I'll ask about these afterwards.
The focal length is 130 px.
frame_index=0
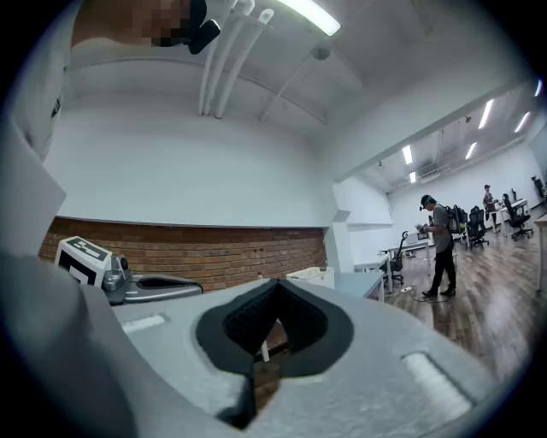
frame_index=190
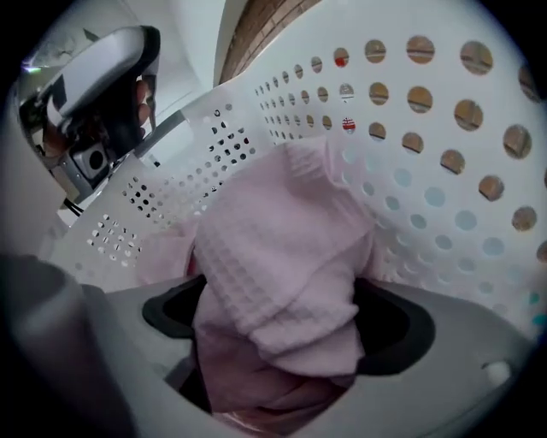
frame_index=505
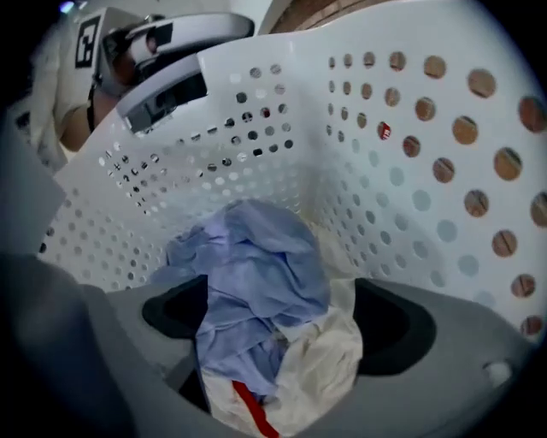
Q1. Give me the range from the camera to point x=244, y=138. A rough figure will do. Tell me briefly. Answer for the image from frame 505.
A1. Looks like 10cm.

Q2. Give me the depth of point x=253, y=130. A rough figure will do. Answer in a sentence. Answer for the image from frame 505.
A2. Point x=253, y=130 sits about 10cm away.

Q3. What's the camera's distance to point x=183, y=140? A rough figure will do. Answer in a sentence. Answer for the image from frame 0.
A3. I'd estimate 100cm.

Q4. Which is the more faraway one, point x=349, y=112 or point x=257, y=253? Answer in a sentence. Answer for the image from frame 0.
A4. I'd go with point x=349, y=112.

